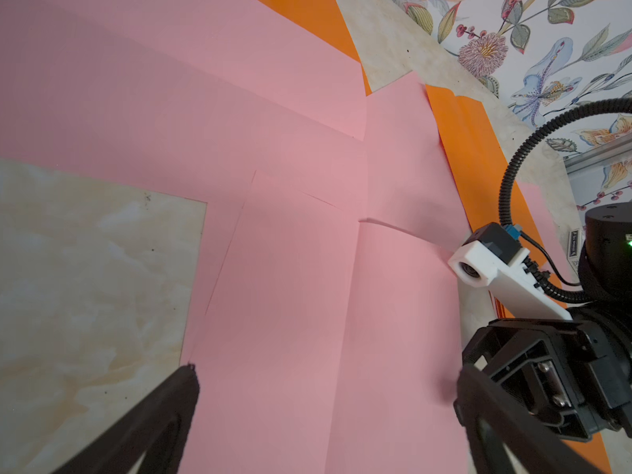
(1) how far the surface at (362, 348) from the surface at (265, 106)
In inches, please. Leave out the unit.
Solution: 8.4
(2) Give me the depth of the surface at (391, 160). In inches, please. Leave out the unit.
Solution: 11.9
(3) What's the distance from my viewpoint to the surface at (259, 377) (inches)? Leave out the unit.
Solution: 7.0
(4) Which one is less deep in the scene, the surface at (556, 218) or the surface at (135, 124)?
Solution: surface at (135, 124)
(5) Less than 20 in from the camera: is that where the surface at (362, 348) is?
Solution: Yep
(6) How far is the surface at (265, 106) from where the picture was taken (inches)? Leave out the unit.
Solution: 9.3
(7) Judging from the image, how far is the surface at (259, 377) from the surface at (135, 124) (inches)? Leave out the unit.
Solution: 7.0
